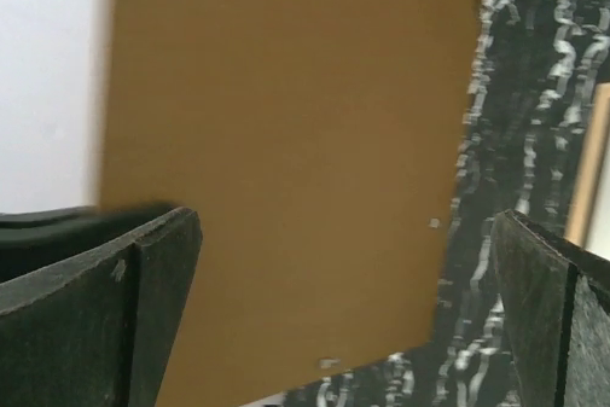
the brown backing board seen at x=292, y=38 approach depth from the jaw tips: 19 centimeters
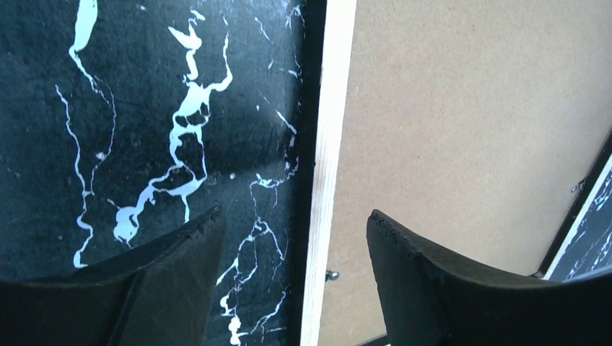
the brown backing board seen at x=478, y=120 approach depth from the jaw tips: 8 centimeters
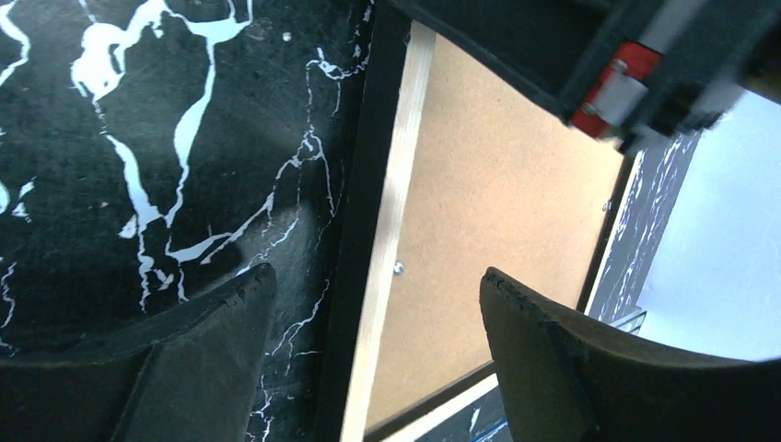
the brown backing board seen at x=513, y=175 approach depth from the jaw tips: 10 centimeters
